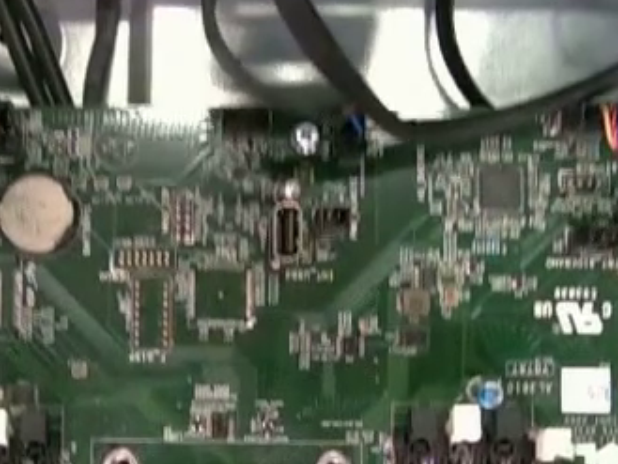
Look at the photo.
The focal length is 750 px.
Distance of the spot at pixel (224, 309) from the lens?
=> approximately 196 millimeters
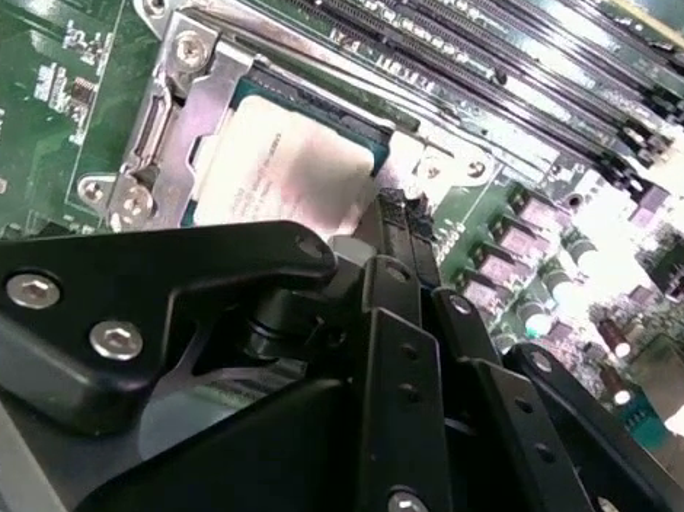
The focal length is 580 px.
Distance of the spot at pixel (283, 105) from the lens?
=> approximately 150 millimeters
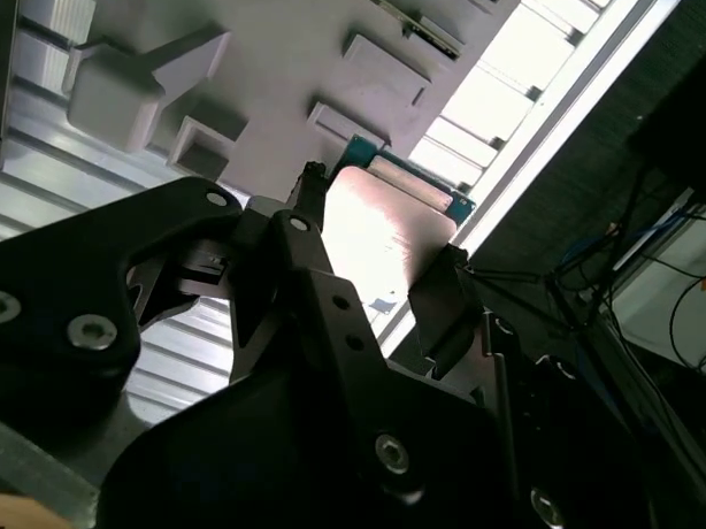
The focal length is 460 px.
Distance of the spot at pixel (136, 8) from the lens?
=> approximately 272 millimeters
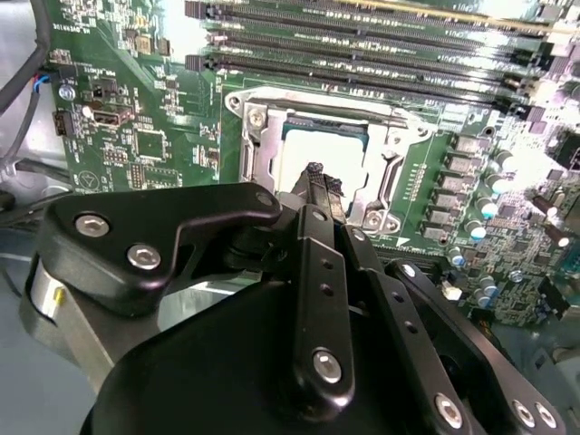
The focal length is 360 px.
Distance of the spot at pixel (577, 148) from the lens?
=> approximately 164 millimeters
